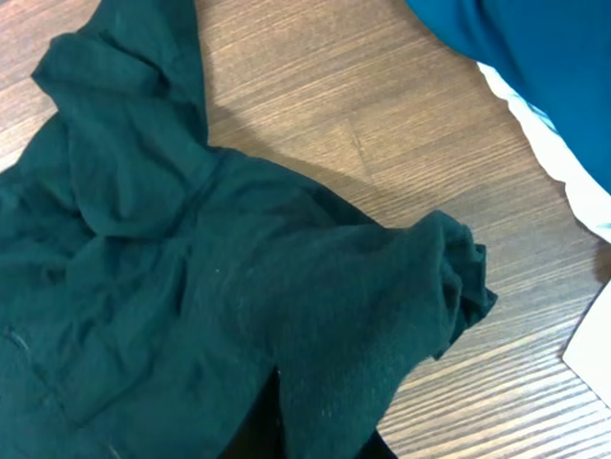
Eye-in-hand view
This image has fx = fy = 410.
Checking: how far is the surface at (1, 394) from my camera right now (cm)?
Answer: 35.8
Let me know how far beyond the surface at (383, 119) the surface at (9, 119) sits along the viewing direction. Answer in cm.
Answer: 6.4
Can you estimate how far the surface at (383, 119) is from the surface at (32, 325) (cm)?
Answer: 35.0
